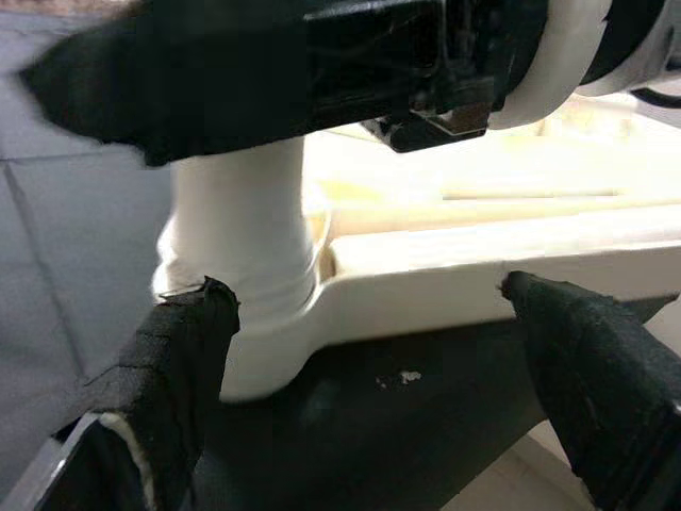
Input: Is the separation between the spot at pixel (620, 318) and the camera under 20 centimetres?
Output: Yes.
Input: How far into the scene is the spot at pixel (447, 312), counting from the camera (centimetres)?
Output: Around 19.8 centimetres.
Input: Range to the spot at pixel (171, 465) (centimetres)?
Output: Around 6.9 centimetres.
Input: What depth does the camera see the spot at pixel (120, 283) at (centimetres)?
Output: 20.2 centimetres.
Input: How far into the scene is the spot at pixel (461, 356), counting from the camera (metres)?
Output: Roughly 0.199 metres.
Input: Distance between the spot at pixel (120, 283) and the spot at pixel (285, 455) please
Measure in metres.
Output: Roughly 0.113 metres.
